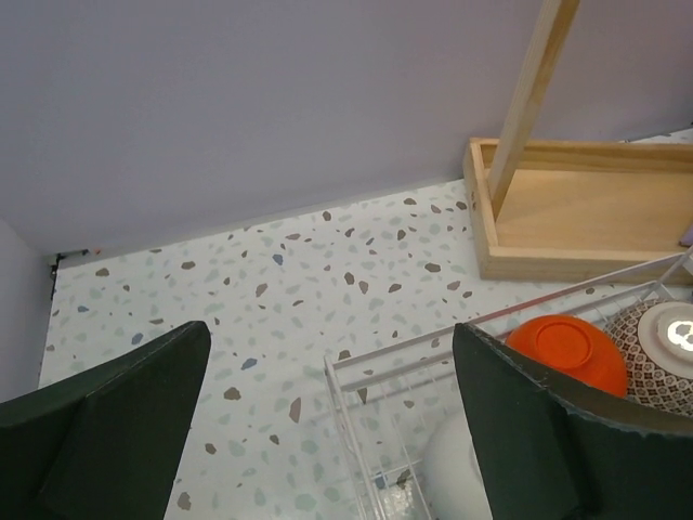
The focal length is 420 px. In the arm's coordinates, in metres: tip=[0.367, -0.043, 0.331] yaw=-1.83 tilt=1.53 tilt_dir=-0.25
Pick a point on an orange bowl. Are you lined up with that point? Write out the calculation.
Orange bowl: pixel (561, 341)
Going straight down, the gripper lands at: (354, 504)
Error right in the picture ≈ 0.187 m
Error up in the picture ≈ 0.106 m
Picture right, in the arm's axes = (cos(yaw), sin(yaw)) = (cos(-1.83), sin(-1.83)) = (-0.256, -0.967)
Picture up, in the arm's axes = (-sin(yaw), cos(yaw)) = (0.967, -0.256)
Move = error right × picture right + error up × picture up = 0.187 × (-0.256, -0.967) + 0.106 × (0.967, -0.256) = (0.055, -0.208) m
New position = tip + move = (0.367, -0.043) + (0.055, -0.208) = (0.422, -0.251) m
Length of the move = √(0.055² + (-0.208)²) = 0.215 m
Lined up (within 0.02 m)? 0.215 ≥ 0.02, so no
